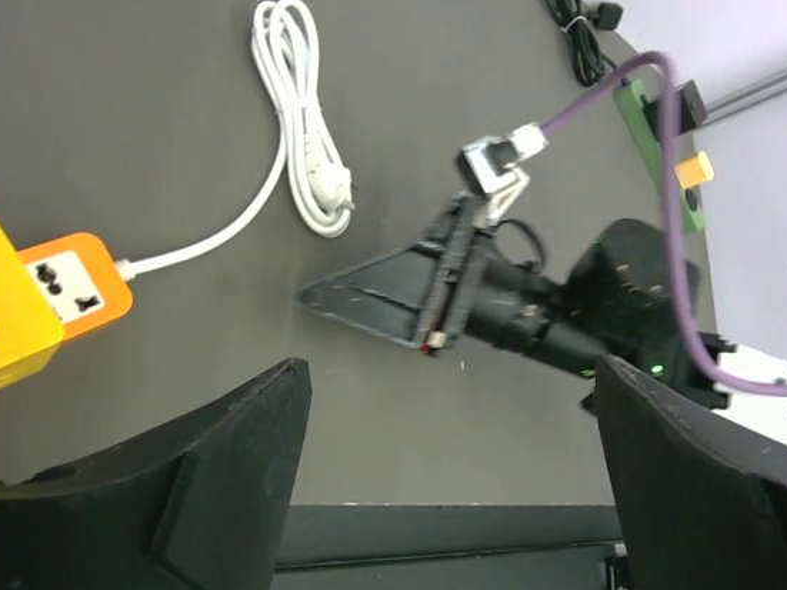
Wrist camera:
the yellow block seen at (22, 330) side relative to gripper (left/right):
left
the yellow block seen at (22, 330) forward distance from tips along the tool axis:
5.0 cm
